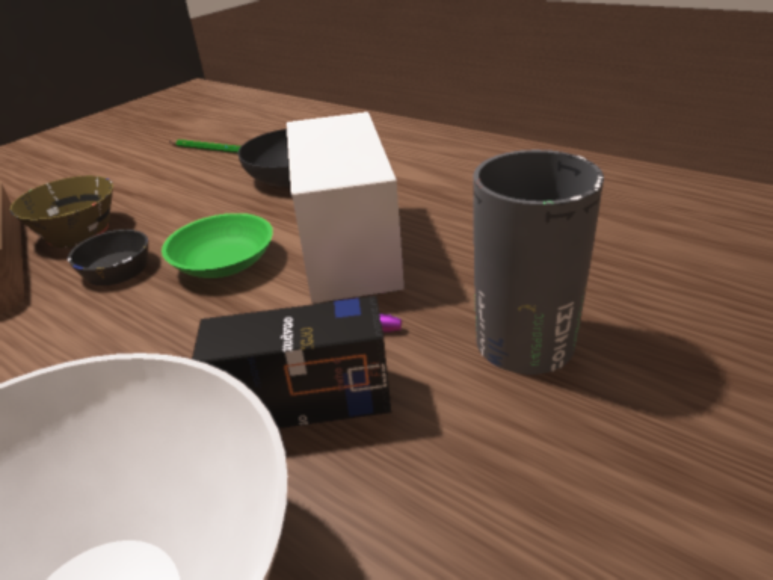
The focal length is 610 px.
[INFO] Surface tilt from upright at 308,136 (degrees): 90
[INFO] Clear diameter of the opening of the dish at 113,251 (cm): 5
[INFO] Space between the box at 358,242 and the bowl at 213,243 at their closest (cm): 2
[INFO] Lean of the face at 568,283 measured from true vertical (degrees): 2
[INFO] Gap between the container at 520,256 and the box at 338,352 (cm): 5
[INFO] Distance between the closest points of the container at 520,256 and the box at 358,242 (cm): 6
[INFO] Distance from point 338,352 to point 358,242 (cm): 11
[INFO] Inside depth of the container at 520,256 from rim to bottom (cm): 10
